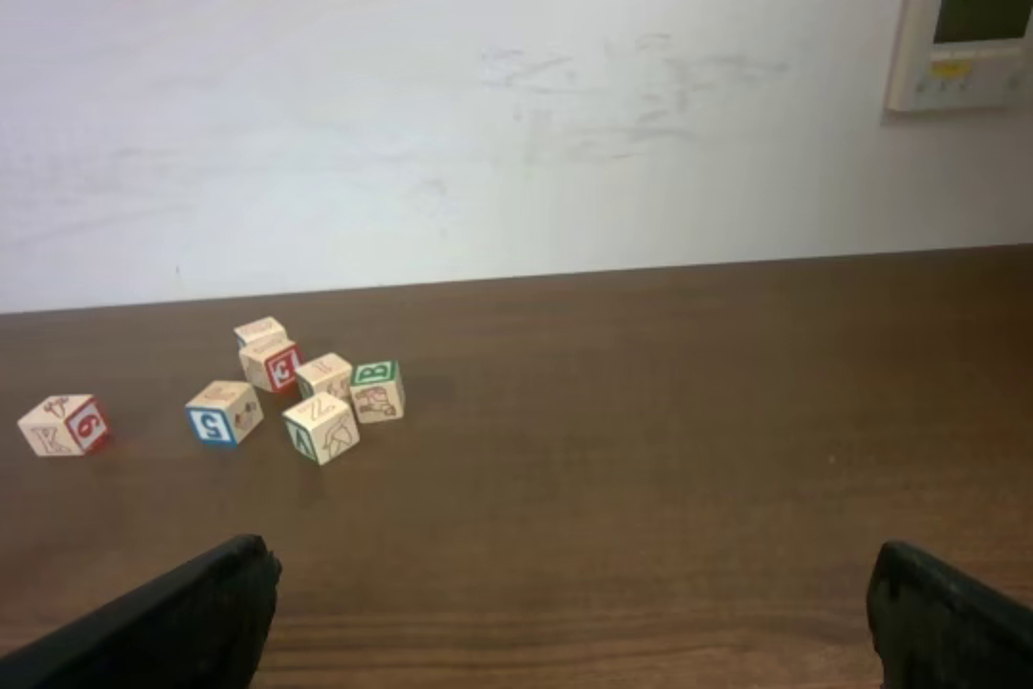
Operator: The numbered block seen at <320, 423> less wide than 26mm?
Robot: No
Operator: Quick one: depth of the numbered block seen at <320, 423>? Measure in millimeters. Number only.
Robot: 380
